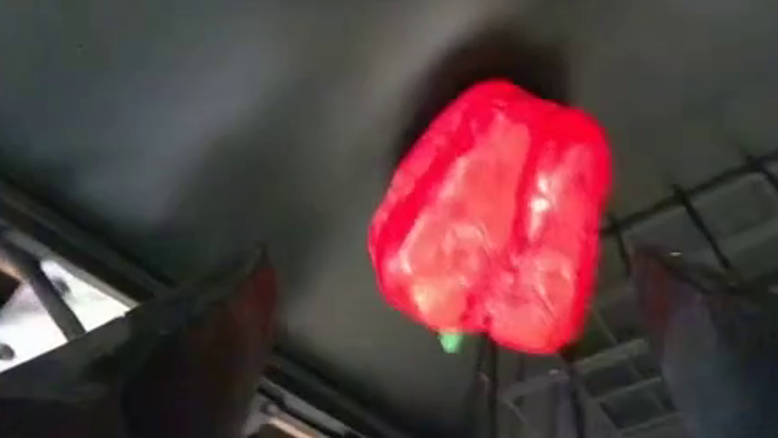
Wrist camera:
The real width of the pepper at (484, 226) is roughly 6 centimetres.
